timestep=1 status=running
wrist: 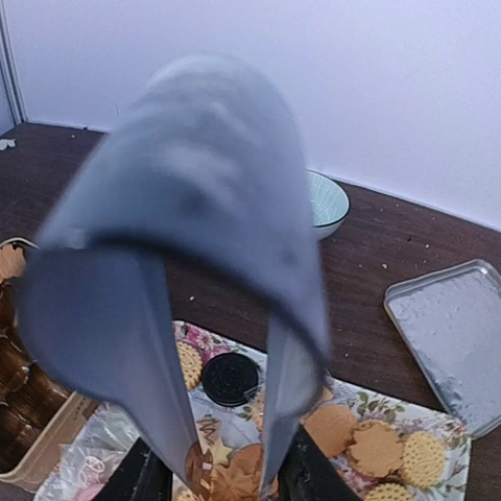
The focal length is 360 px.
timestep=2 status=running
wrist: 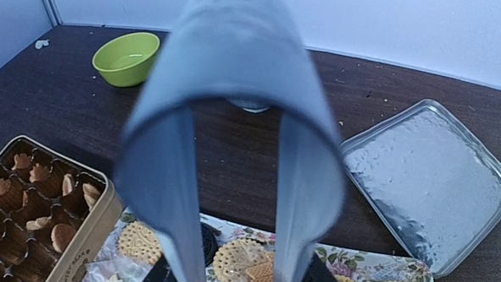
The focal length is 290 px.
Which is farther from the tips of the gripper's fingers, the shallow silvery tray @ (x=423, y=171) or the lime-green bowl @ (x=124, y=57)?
the lime-green bowl
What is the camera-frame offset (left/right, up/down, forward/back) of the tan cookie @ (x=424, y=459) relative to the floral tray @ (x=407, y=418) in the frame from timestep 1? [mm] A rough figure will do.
right: 0 mm, down: 20 mm, back: 37 mm
